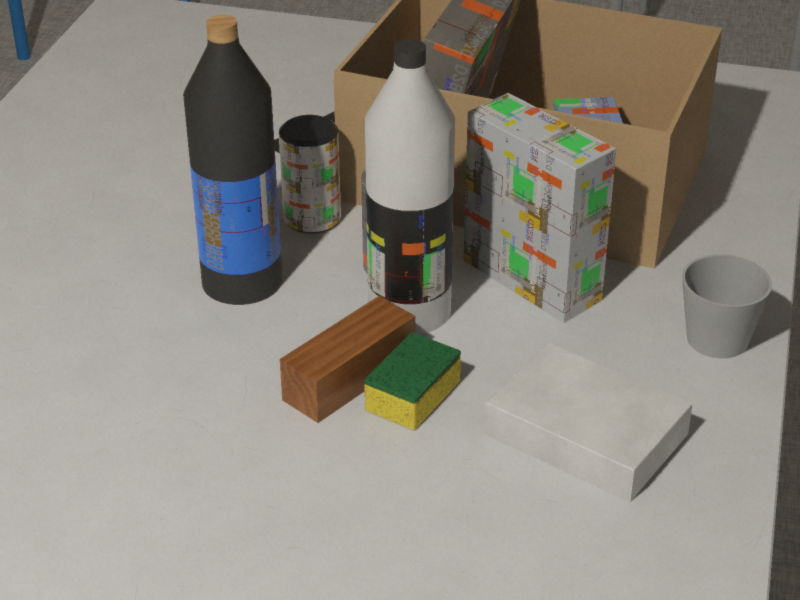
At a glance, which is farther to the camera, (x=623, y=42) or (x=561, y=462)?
(x=623, y=42)

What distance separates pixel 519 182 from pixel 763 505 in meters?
0.41

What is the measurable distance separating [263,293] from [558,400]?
36.5 centimetres

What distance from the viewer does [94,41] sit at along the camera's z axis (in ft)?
6.95

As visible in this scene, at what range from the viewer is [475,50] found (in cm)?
166.5

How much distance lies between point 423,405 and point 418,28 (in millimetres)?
633

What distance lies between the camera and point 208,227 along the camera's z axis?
1583 millimetres

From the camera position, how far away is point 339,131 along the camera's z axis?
5.699 ft

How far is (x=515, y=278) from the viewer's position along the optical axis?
64.47 inches

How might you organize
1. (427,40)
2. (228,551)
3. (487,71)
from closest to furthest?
(228,551)
(427,40)
(487,71)

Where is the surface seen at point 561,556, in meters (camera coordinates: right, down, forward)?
(0.141, 0.225, 1.339)

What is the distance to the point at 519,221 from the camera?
1592 mm

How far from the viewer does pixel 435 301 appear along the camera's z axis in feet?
5.17

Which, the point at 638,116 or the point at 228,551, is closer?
the point at 228,551

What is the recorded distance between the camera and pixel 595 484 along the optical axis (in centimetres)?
140.8

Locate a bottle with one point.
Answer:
(233, 170)

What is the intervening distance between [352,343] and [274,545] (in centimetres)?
23.6

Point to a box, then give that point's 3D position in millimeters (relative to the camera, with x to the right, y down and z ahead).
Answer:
(537,205), at (140, -96, 1559)

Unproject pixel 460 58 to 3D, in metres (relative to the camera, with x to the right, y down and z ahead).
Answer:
(0.066, -0.262, 1.659)
